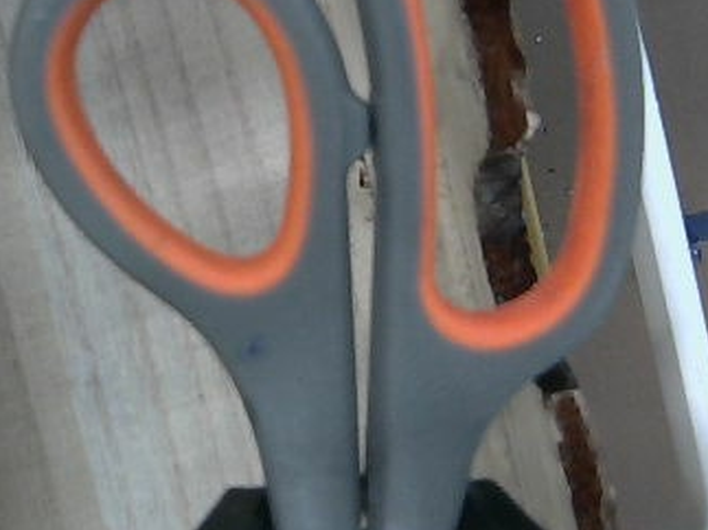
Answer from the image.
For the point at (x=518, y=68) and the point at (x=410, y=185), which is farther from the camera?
The point at (x=518, y=68).

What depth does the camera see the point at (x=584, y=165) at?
13.1 centimetres.

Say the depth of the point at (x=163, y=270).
12.3 centimetres.

